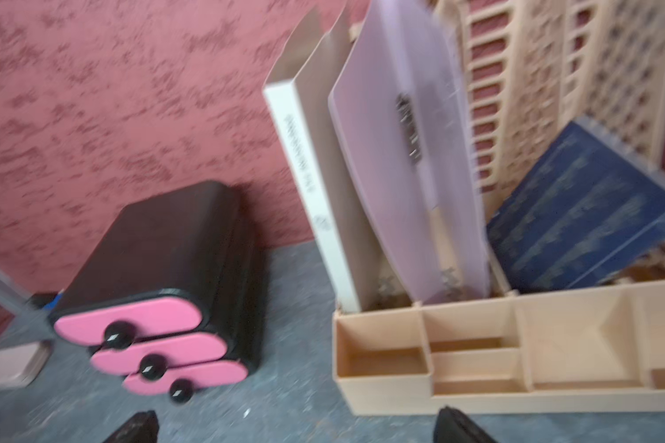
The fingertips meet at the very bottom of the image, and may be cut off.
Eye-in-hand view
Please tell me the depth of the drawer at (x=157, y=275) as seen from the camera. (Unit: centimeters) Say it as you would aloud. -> Thirty-one centimetres
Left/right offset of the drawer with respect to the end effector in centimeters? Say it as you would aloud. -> Left by fourteen centimetres
